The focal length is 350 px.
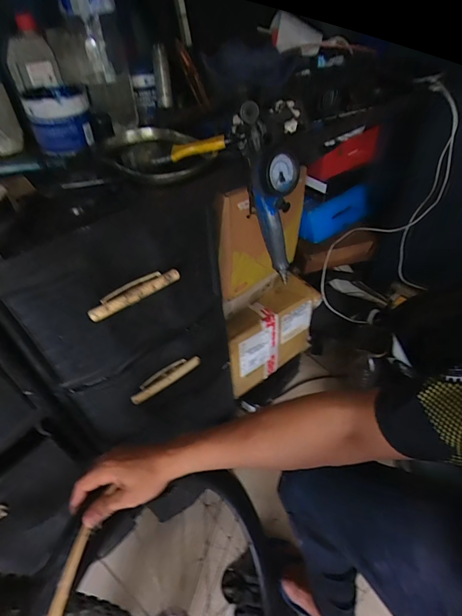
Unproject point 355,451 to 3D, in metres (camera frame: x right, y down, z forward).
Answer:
(0.136, 0.158, 0.387)

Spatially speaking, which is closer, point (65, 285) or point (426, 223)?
point (65, 285)

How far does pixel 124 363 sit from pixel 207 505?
1.955 ft

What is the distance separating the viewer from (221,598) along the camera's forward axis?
2.749 feet

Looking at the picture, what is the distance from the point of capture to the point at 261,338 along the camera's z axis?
0.886m

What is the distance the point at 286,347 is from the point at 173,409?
1.342ft

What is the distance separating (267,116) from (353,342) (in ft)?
2.291

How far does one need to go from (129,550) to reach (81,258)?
0.801m

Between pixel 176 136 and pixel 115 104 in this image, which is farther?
pixel 115 104

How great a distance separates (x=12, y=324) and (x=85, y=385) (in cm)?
16.3

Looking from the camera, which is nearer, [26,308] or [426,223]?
[26,308]

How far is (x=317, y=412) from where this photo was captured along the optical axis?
401mm

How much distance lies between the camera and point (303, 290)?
95.3 centimetres

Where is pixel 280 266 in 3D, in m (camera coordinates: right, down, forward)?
(0.081, -0.069, 0.583)

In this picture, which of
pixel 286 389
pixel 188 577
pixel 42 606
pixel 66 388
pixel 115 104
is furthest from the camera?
pixel 286 389

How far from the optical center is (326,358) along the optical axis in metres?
1.312

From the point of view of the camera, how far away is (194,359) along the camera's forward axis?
664 millimetres

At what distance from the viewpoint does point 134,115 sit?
0.689m

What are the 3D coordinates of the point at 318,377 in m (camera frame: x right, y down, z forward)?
(0.309, 0.247, 1.242)

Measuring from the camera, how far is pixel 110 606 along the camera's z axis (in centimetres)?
53.5

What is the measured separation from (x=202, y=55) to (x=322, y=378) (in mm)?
992

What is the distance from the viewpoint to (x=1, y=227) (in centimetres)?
38.8

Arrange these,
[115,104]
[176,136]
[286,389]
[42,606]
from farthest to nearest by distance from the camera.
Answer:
[286,389], [115,104], [176,136], [42,606]
